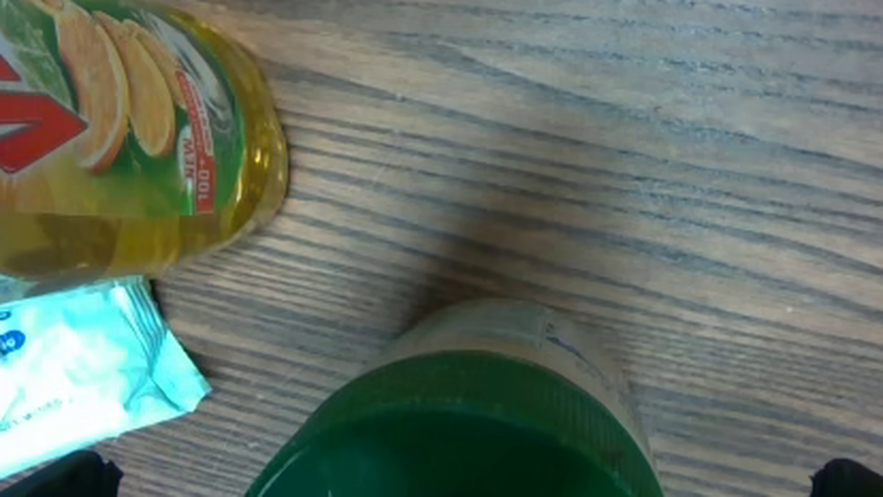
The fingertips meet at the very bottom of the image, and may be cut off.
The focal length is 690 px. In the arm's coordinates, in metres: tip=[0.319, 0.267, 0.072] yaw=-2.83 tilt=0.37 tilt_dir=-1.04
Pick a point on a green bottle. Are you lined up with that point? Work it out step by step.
Green bottle: at (442, 495)
Going straight down, the gripper lands at: (478, 491)
Gap right in the picture: about -0.004 m
Gap up in the picture: about 0.002 m
Picture right, in the arm's axes = (cos(yaw), sin(yaw)) = (cos(-2.83), sin(-2.83)) = (-0.952, -0.307)
Picture up, in the arm's axes = (-sin(yaw), cos(yaw)) = (0.307, -0.952)
Move = gap right * picture right + gap up * picture up = -0.004 * (-0.952, -0.307) + 0.002 * (0.307, -0.952) = (0.004, -0.001) m
New position = tip + move = (0.319, 0.267) + (0.004, -0.001) = (0.323, 0.266) m
Length of the move = sqrt(0.004^2 + (-0.001)^2) = 0.004 m
Lined up (within 0.02 m)? 0.004 < 0.02, so yes
